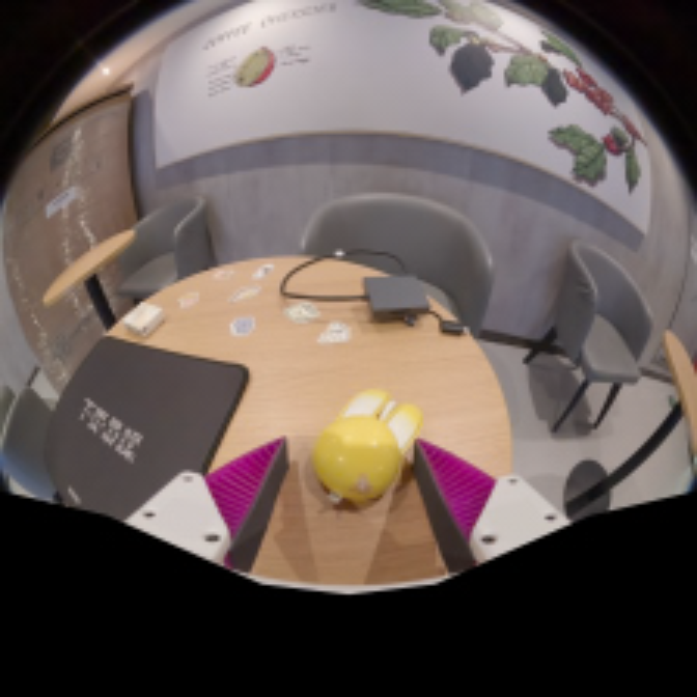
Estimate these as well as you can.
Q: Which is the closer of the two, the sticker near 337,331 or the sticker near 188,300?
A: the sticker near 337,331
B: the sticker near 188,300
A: A
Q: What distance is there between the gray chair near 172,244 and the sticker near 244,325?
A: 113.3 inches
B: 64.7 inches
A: B
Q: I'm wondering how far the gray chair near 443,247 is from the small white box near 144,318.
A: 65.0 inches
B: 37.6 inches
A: B
